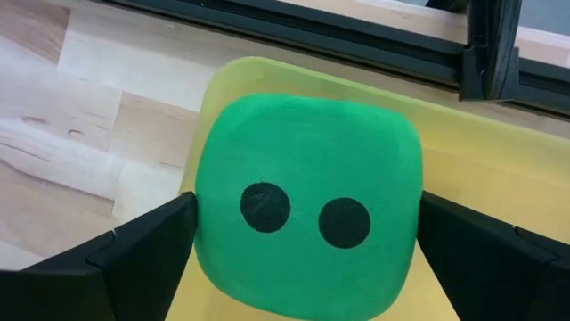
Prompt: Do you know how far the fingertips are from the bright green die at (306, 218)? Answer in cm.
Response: 1.2 cm.

